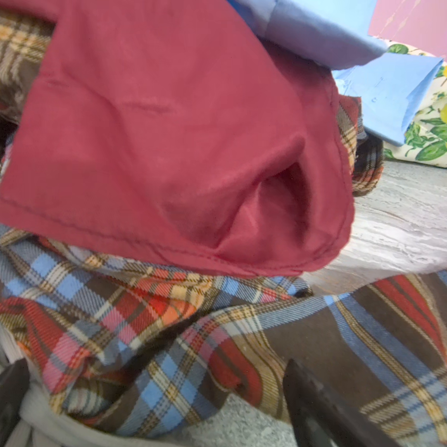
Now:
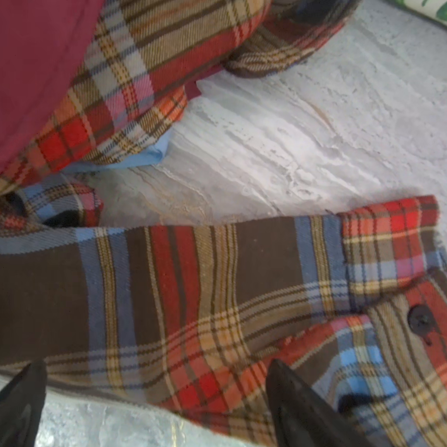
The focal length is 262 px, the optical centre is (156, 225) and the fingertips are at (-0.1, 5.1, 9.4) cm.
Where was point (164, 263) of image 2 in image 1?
[404, 304]
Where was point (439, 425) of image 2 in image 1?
out of view
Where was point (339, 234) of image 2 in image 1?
out of view
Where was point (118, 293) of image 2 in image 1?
[379, 340]
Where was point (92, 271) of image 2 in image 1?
[344, 330]
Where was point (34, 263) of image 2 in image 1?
[308, 326]
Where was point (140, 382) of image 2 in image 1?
out of view
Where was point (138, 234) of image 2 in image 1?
[364, 291]
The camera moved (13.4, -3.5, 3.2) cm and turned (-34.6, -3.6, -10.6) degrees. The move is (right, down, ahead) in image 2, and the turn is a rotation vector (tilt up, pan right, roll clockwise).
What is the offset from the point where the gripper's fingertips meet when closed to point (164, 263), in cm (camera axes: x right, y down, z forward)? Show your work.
Same point in image 1: (404, 304)
Lens distortion: small
Corrected for the turn = (404, 304) rotated by (34.6, 3.6, 10.6) degrees = (420, 189)
Disparity in x = 420 - 164 = 256 px
Pixels from centre = 420 - 156 = 264 px
Depth = (focal length × move right - pixels from centre × move ahead) / disparity = (262 × 13.4 - 264 × 3.2) / 256 = (3510.8 - 844.8) / 256 = 2666 / 256 = 10.4 cm
Right of the camera = (x - centre x) × depth / focal length = (164 - 156) × 10.4 / 262 = 0.3 cm
Down from the camera = (y - centre y) × depth / focal length = (263 - 225) × 10.4 / 262 = 1.5 cm
From the fingertips = (right, down, depth) - fingertips = (0.3, 1.5, 10.4) - (-0.1, 5.1, 9.4) = (0.4, -3.6, 1.0) cm
Between the fingers? no
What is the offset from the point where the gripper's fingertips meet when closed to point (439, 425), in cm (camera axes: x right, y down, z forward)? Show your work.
Same point in image 1: out of view, so can't triangulate
Depth ≈ 11.3 cm
Right of the camera ≈ 12.2 cm
Down from the camera ≈ 8.1 cm
From the fingertips = (right, down, depth) - fingertips = (12.2, 8.1, 11.3) - (-0.1, 5.1, 9.4) = (12.3, 3.0, 1.9) cm
Between the fingers? no
